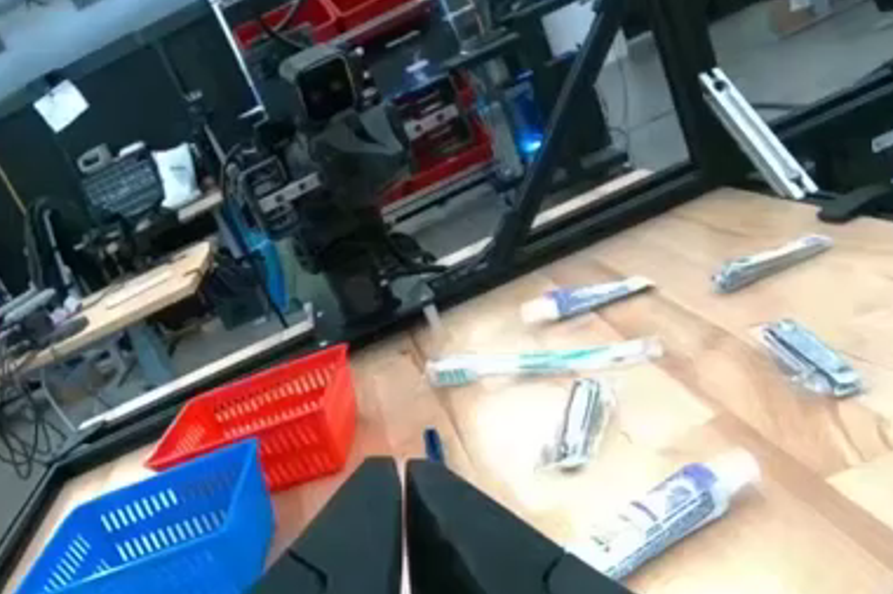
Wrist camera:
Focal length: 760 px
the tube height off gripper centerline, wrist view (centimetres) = down by 12.2
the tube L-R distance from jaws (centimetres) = right by 13.3
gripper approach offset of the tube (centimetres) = 19.9
